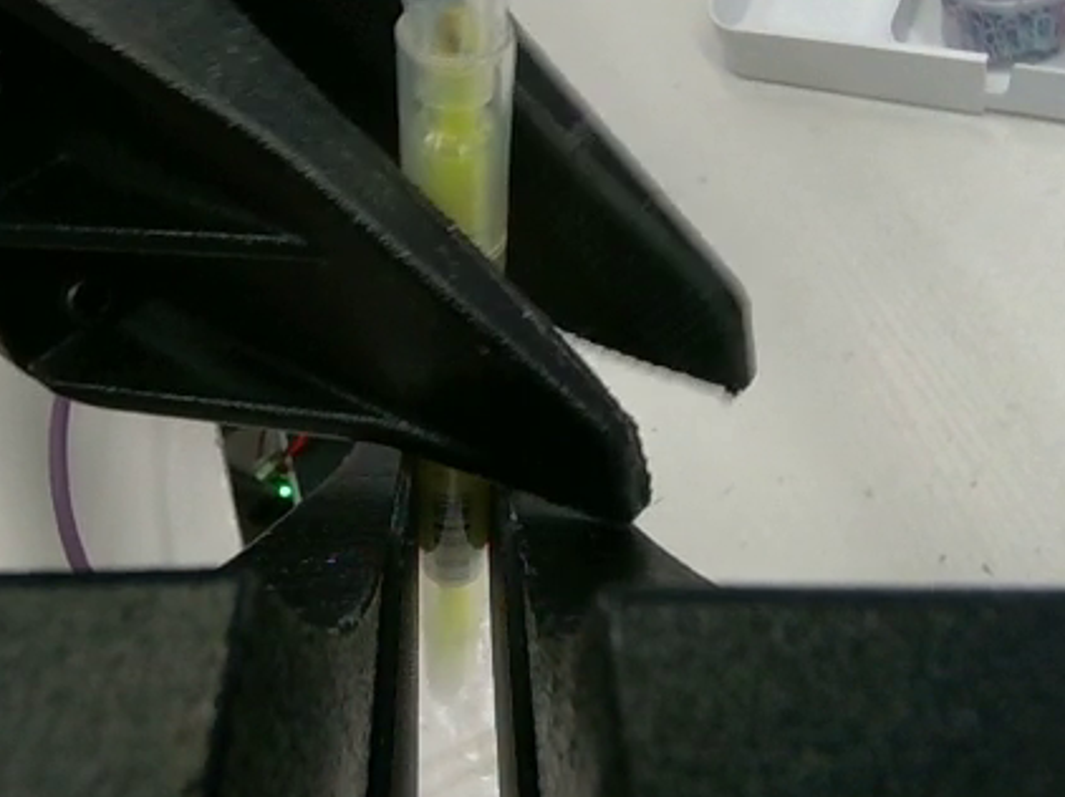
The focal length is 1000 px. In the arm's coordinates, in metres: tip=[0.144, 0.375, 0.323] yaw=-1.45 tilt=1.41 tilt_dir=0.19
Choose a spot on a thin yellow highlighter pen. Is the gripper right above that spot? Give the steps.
Thin yellow highlighter pen: at (458, 44)
Spot straight below the gripper: (459, 379)
Error right in the picture ≈ 0.029 m
Error up in the picture ≈ 0.003 m
Picture right, in the arm's axes = (cos(yaw), sin(yaw)) = (cos(-1.45), sin(-1.45)) = (0.121, -0.993)
Picture up, in the arm's axes = (-sin(yaw), cos(yaw)) = (0.993, 0.121)
Move = error right × picture right + error up × picture up = 0.029 × (0.121, -0.993) + 0.003 × (0.993, 0.121) = (0.006, -0.028) m
Goal = tip + move = (0.144, 0.375) + (0.006, -0.028) = (0.150, 0.347) m
Length of the move = √(0.006² + (-0.028)²) = 0.029 m
Lined up (within 0.02 m)? 0.029 ≥ 0.02, so no
